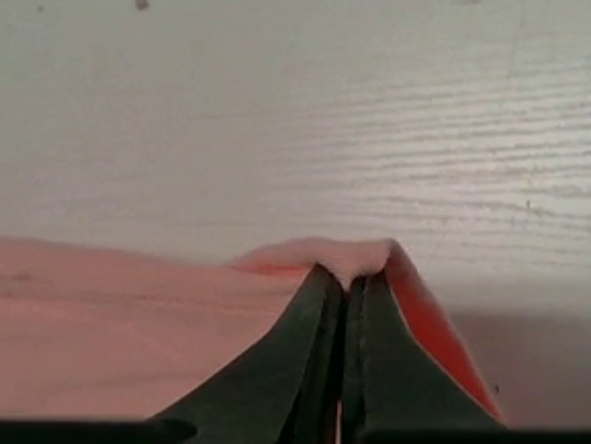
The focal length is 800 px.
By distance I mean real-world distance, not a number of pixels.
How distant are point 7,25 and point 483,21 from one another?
0.226 m

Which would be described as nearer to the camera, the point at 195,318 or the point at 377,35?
the point at 377,35

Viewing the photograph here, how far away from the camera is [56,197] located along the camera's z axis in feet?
1.205

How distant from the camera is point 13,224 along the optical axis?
0.378 meters

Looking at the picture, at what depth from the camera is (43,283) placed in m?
0.368

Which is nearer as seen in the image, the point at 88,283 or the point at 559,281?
the point at 559,281

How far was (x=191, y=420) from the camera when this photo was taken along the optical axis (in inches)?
3.19

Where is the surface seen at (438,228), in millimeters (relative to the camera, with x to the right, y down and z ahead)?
(53, 2, 289)

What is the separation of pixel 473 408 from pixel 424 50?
22.9 cm

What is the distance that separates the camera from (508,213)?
0.913 ft

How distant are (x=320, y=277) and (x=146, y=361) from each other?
0.725 ft

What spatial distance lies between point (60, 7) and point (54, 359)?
0.515 feet

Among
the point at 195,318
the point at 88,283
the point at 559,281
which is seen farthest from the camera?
the point at 88,283

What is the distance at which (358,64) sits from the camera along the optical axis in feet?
1.003

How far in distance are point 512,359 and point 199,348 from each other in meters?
0.127

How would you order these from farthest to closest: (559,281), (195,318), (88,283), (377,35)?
(88,283)
(195,318)
(377,35)
(559,281)

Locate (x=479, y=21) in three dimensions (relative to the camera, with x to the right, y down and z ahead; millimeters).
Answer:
(67, -73, 285)

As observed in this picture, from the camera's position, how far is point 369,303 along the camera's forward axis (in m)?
0.121

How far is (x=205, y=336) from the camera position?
331mm

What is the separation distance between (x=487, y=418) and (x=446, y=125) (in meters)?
0.219

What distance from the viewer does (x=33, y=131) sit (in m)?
0.375

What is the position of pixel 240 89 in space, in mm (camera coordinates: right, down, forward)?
(-22, -54, 328)

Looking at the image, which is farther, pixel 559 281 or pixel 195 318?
pixel 195 318
